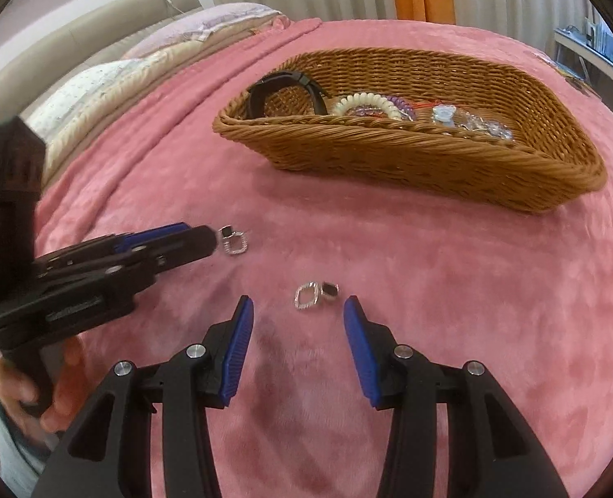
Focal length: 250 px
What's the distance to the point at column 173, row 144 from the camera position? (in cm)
29.9 cm
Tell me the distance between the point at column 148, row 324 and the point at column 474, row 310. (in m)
0.201 m
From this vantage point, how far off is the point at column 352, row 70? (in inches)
9.1 in
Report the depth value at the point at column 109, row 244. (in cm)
13.8 cm
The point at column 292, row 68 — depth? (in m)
0.228 m
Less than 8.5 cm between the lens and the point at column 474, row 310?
no
